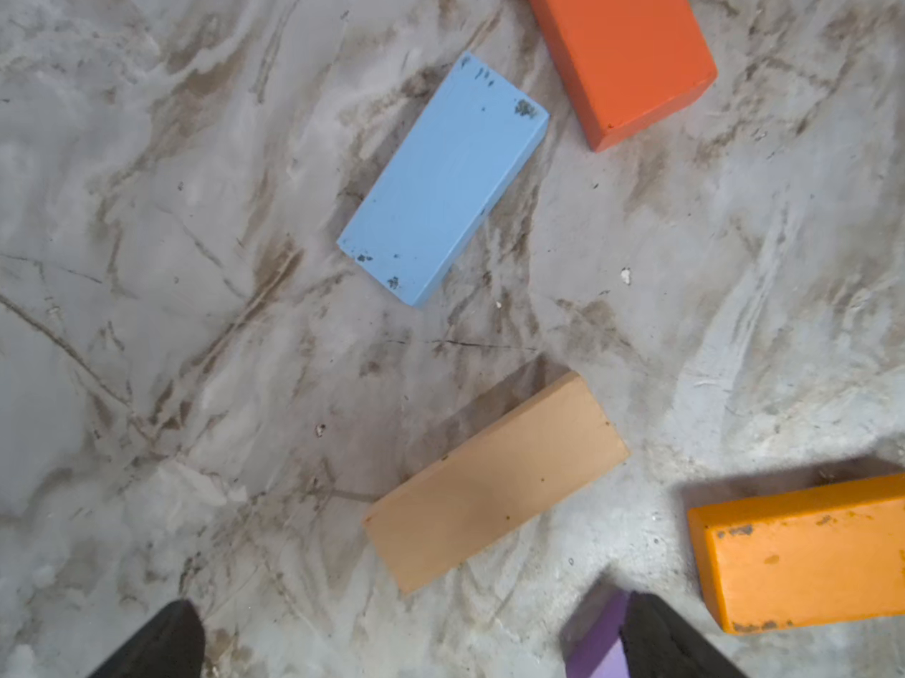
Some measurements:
Operator: Someone told to hand over the left one of the orange-red block at (610, 21) and the blue block at (442, 181), as seen in this photo, gives the orange-red block at (610, 21). Was that wrong?
A) no B) yes
Robot: B) yes
Operator: An arm moving in from the image's left side grabs the first object it reaches horizontally. Which is it, the blue block at (442, 181) or the purple cube at (598, 670)?
A) the blue block B) the purple cube
Robot: A) the blue block
Operator: Moving the orange-red block at (610, 21) the greatest distance sideways to touch a side border, which border, left or right, would it touch?
A) right B) left
Robot: B) left
